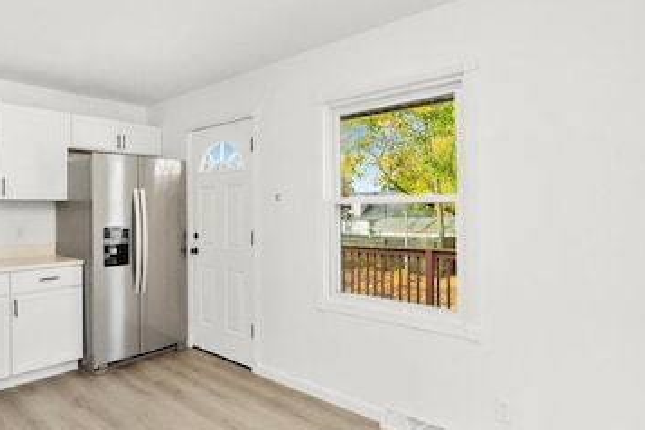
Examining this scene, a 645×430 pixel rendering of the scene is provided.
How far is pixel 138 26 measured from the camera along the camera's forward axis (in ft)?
8.56

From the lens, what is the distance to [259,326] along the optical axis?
3.59m

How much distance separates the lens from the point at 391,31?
288 cm

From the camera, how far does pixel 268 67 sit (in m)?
3.52

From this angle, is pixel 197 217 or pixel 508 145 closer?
pixel 508 145

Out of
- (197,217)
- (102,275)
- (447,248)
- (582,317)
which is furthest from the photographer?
(197,217)

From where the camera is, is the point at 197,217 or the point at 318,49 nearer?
the point at 318,49

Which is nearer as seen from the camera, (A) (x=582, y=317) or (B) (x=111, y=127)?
(A) (x=582, y=317)

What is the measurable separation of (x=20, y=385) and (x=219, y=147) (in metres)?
2.54

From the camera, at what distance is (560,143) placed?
93.1 inches

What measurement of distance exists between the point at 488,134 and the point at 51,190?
340cm

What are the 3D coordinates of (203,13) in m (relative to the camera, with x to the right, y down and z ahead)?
(-0.73, -1.21, 2.52)

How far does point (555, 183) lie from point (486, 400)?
1192 millimetres

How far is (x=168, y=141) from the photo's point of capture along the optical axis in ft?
14.3

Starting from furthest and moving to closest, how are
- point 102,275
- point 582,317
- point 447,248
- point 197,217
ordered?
point 197,217
point 102,275
point 447,248
point 582,317

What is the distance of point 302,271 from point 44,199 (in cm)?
239

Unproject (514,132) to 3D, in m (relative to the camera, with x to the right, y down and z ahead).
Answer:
(0.95, -0.43, 2.48)

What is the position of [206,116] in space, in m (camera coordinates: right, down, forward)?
(-1.11, -0.93, 3.97)

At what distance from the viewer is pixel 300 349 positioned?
334 cm

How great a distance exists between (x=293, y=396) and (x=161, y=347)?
1.45 meters

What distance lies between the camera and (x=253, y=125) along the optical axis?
360 centimetres

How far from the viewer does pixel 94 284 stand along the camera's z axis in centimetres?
342

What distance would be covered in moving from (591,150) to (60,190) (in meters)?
3.78
